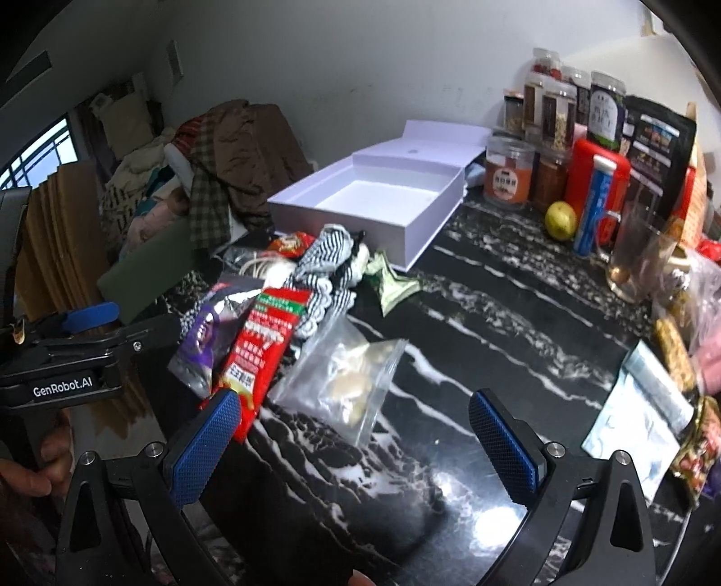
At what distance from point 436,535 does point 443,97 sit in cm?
78.4

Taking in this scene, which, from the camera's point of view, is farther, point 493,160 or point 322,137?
point 322,137

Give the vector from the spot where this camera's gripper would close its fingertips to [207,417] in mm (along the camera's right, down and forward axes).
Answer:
(-54, 2, -46)

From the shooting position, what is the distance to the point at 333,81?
2.168 feet

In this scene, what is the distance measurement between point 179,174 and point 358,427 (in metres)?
0.900

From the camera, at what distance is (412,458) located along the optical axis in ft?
0.565

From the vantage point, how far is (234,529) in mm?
140

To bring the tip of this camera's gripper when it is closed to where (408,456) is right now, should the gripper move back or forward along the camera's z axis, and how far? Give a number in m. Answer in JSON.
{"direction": "forward", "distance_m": 0.045}

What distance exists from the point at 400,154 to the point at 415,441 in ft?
1.511

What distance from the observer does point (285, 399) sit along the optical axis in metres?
0.189

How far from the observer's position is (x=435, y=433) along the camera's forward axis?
182mm

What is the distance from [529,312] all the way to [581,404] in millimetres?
111

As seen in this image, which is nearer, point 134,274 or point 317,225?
point 317,225

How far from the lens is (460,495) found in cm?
14.7

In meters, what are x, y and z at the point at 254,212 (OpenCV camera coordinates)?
(-0.334, -0.315, 0.837)

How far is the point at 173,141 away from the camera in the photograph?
24.93 inches

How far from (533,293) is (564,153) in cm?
26.1

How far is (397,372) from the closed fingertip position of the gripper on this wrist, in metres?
0.102

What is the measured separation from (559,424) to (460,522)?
11.0 centimetres

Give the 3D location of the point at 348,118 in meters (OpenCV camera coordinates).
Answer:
(-0.023, -0.603, 0.736)

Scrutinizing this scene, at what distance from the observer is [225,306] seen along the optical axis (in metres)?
0.234

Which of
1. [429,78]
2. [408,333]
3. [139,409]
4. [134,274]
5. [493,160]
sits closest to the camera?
[408,333]

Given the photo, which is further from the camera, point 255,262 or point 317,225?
point 317,225

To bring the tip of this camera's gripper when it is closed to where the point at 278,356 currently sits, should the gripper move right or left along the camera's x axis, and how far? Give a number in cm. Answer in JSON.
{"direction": "left", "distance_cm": 6.3}

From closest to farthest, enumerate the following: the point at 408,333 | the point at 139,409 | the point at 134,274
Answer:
1. the point at 408,333
2. the point at 134,274
3. the point at 139,409

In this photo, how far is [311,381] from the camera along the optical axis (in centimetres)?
19.4

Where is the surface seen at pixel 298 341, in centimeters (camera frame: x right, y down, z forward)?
(-5.2, 3.0, 24.8)
